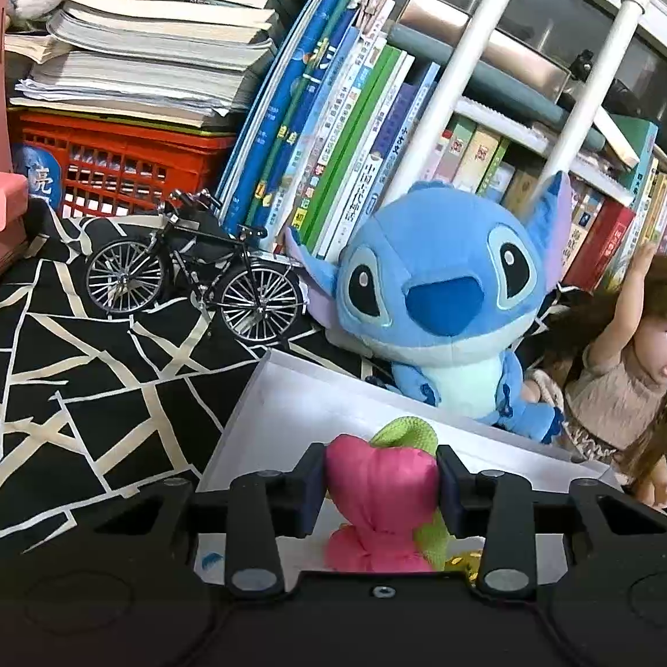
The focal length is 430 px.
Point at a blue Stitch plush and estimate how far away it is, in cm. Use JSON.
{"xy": [432, 310], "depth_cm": 25.8}
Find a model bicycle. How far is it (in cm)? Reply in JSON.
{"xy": [196, 276], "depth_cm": 30.9}
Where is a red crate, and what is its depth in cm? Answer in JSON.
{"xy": [115, 160], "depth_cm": 27.5}
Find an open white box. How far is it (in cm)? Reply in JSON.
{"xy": [294, 403], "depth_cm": 28.0}
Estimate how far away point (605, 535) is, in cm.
6.7
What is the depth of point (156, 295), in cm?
30.2
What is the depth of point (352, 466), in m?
0.136
